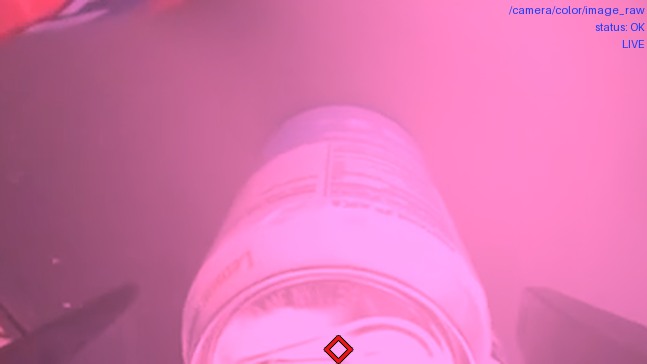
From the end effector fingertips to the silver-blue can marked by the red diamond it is 1.3 centimetres.
